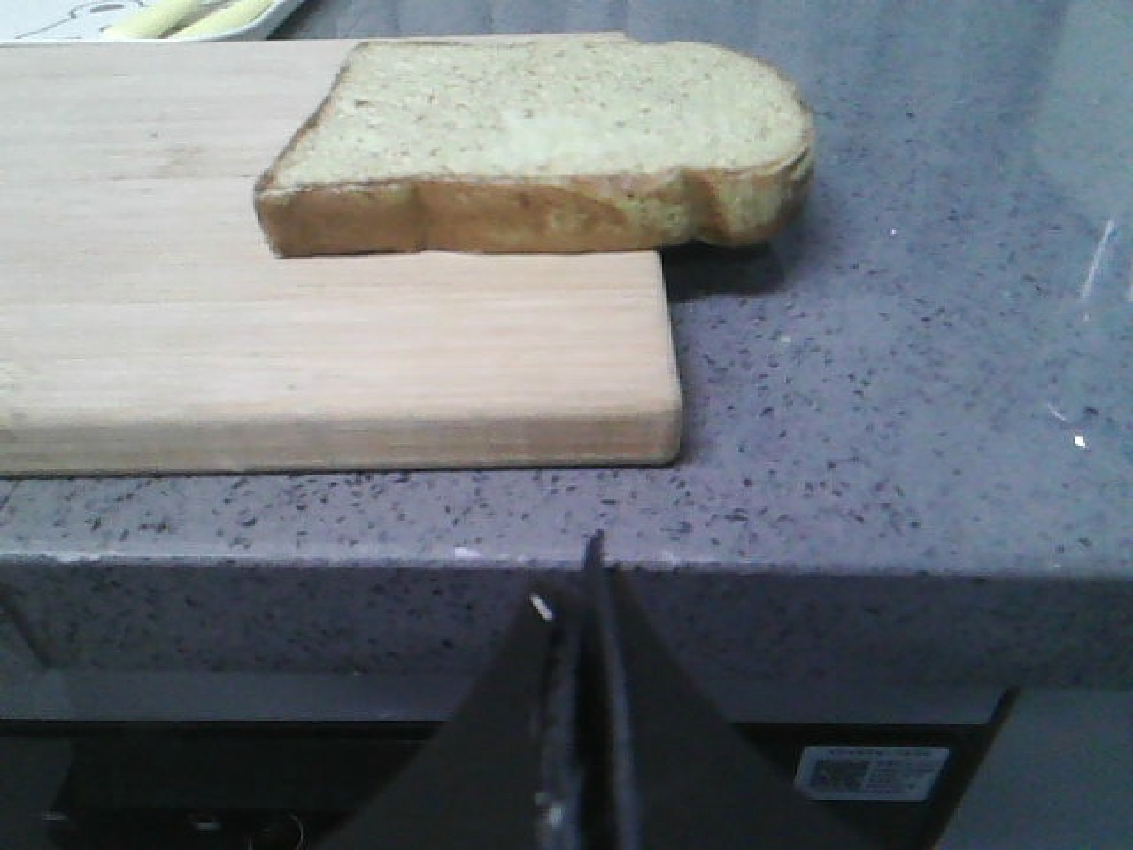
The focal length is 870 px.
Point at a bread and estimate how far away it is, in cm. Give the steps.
Location: (563, 146)
Endpoints: (285, 148), (813, 144)
Size in pixels = √((813 - 285)² + (148 - 144)²) = 528 px
Real size ≈ 13.9 cm
Depth = focal length × real size / size in pixels = 870 × 13.9 / 528 = 22.9 cm
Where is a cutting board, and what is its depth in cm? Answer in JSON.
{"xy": [167, 346], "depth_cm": 19.6}
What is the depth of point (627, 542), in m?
0.169
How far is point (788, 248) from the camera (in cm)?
25.5
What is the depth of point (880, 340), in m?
0.219
